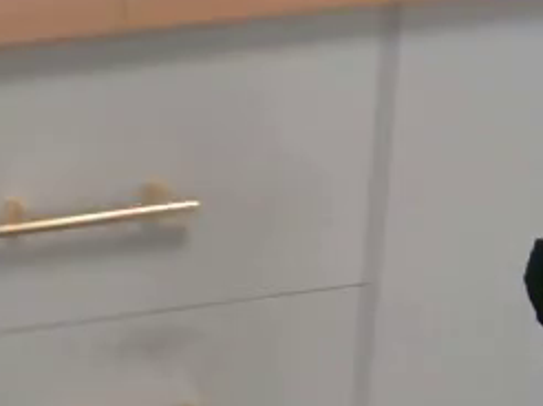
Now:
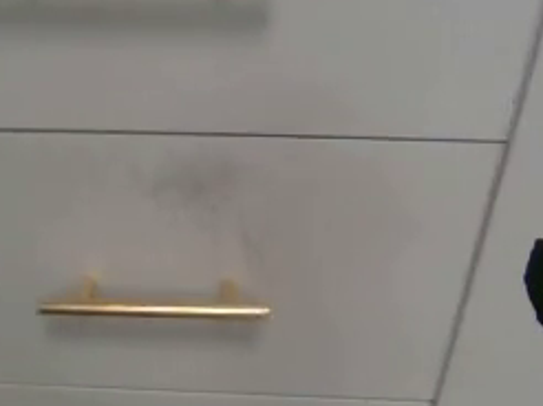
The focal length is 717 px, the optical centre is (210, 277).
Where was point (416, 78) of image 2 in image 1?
[293, 260]
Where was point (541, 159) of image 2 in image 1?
[389, 293]
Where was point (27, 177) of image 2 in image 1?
[23, 362]
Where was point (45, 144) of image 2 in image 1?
[35, 339]
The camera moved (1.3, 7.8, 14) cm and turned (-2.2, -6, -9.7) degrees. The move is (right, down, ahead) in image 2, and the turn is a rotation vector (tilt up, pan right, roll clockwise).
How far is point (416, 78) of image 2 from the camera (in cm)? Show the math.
In image 1: (293, 260)
Lens distortion: small
With the camera's turn undone = (293, 260) rotated by (2.2, 6, 9.7) degrees = (374, 253)
Disparity in y = 253 - 78 = 175 px
Pixels from centre = 253 - 277 = -24 px
Depth = (focal length * move down - pixels from centre * move ahead) / disparity = (717 * 7.8 - (-24) * 14) / 175 = (5592.6 - (-336)) / 175 = 5928.6 / 175 = 33.9 cm
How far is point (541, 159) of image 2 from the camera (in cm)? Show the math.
In image 1: (389, 293)
Lens distortion: small
With the camera's turn undone = (389, 293) rotated by (2.2, 6, 9.7) degrees = (468, 303)
Disparity in y = 303 - 159 = 144 px
Pixels from centre = 303 - 277 = 26 px
Depth = (focal length * move down - pixels from centre * move ahead) / disparity = (717 * 7.8 - 26 * 14) / 144 = (5592.6 - 364) / 144 = 5228.6 / 144 = 36.3 cm
